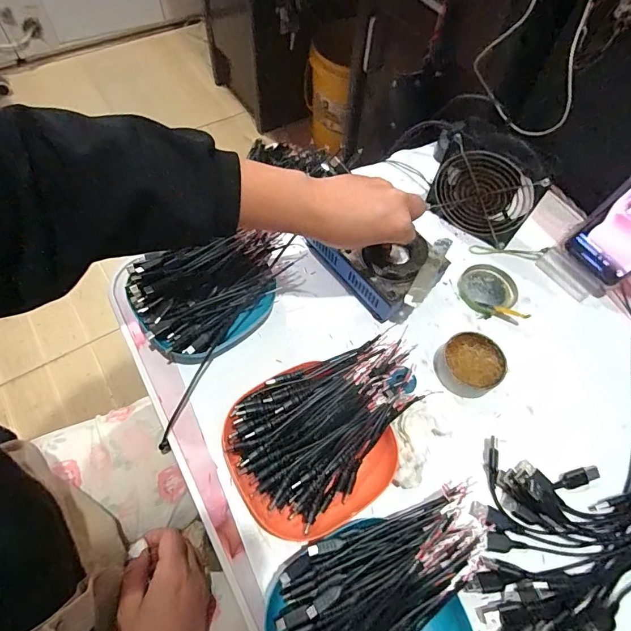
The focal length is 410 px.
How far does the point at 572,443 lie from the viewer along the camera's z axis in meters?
0.406

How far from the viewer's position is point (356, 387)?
1.234 feet

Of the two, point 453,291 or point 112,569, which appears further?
point 453,291

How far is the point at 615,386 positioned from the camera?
1.452 feet

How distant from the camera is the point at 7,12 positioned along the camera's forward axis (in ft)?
4.328

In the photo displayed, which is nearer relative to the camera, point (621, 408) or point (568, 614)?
point (568, 614)

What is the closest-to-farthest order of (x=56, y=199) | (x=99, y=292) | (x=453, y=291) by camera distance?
(x=56, y=199)
(x=453, y=291)
(x=99, y=292)

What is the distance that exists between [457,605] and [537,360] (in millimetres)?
255

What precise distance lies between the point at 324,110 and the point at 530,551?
1.179 metres

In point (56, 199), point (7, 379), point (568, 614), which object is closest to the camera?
point (56, 199)

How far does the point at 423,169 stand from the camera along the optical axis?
1.974 feet

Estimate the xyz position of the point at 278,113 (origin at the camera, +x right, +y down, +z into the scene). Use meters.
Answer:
(-0.133, -0.724, 1.477)

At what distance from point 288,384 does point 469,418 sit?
0.615 ft

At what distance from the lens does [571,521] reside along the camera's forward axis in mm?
368

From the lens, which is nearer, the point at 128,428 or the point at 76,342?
the point at 128,428

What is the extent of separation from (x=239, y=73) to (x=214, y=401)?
1433mm

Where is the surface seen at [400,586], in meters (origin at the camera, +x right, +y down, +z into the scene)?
(0.063, 0.203, 0.309)

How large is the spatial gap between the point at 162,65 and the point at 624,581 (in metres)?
1.834

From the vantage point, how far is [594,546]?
1.184 feet

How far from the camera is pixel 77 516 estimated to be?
0.371 metres

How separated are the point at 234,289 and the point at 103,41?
1610 mm

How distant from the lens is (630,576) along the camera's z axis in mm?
346

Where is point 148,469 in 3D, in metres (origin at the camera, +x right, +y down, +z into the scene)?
(-0.171, 0.158, 0.421)
